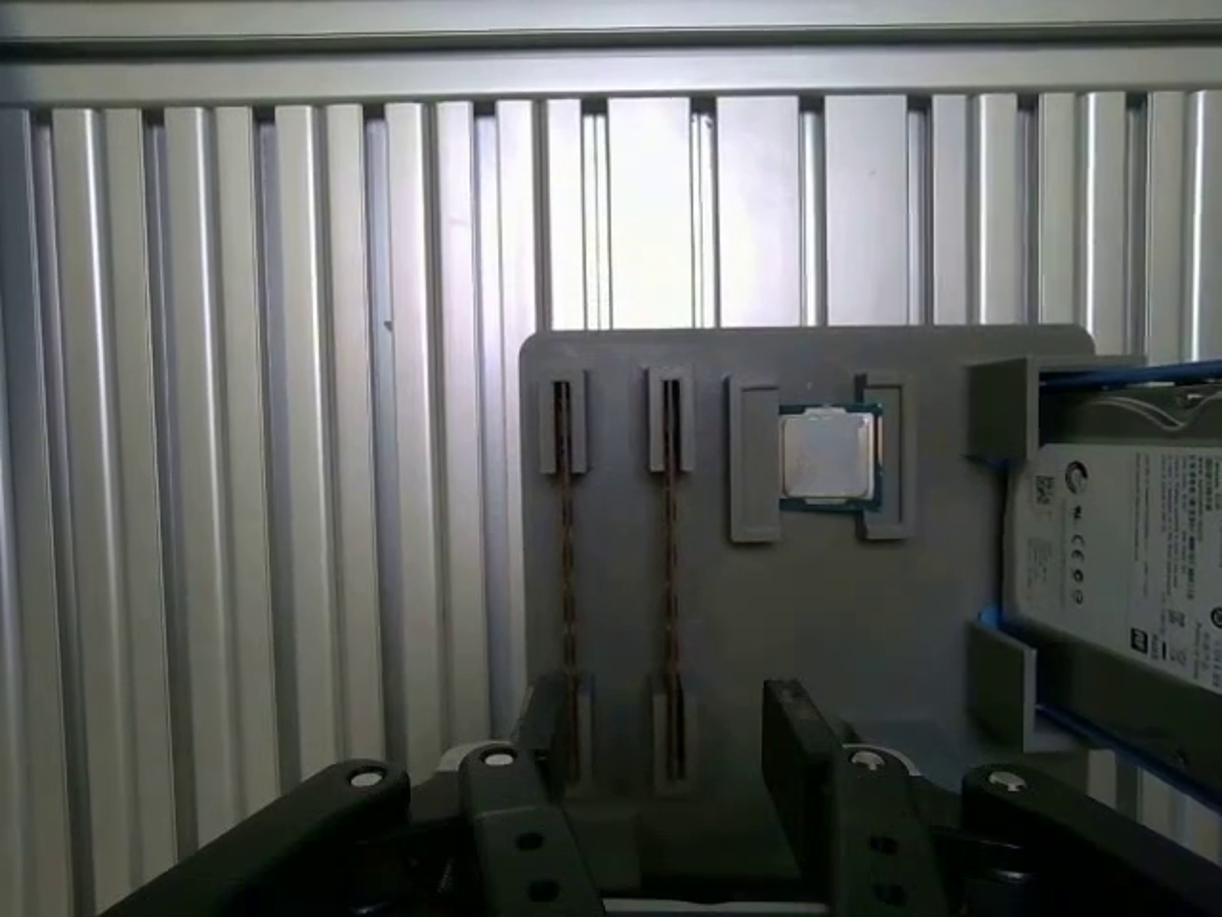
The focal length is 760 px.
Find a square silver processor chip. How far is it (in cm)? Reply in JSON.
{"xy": [829, 467], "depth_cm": 26.0}
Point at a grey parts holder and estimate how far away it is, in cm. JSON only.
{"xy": [846, 602], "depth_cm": 27.1}
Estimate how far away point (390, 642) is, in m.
0.279
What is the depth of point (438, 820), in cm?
10.0
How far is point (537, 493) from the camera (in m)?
0.268
